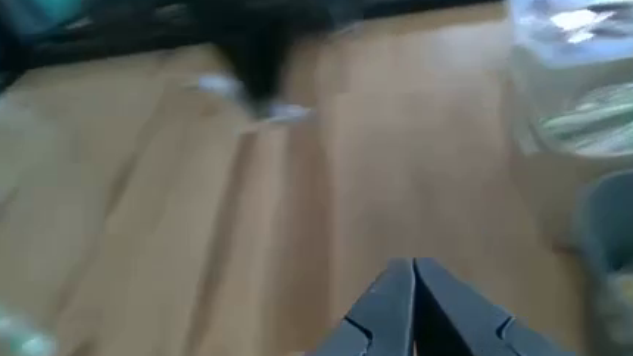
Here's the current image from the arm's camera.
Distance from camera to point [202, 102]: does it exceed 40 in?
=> no
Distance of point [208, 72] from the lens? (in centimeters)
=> Close to 56.4 cm.
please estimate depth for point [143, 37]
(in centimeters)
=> Looks like 63.8 cm.
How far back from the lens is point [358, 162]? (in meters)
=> Depth: 0.388 m.
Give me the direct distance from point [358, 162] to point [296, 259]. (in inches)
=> That's roughly 4.1 in.
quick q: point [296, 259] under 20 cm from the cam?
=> no
